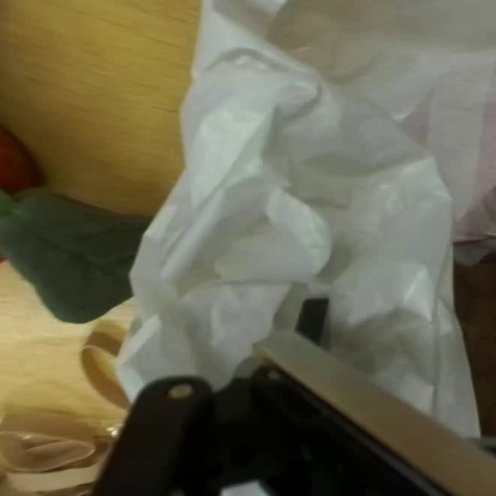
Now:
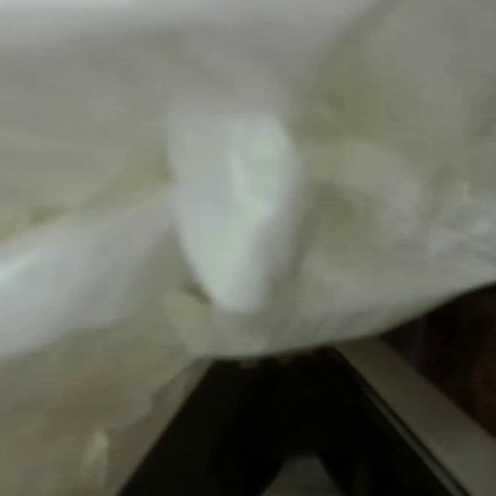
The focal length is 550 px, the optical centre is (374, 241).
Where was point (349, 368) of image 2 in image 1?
on the gripper
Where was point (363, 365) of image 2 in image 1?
on the gripper
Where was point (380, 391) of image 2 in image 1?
on the gripper
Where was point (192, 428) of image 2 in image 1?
on the gripper
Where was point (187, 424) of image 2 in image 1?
on the gripper
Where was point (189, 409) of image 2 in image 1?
on the gripper
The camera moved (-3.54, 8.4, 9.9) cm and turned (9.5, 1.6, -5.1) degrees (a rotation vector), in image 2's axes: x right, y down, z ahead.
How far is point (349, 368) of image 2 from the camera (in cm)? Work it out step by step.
Match in image 1: it moves with the camera, so can't triangulate
Estimated depth ≈ 10.7 cm
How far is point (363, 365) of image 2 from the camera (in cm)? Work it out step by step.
Match in image 1: it moves with the camera, so can't triangulate
Estimated depth ≈ 10.7 cm
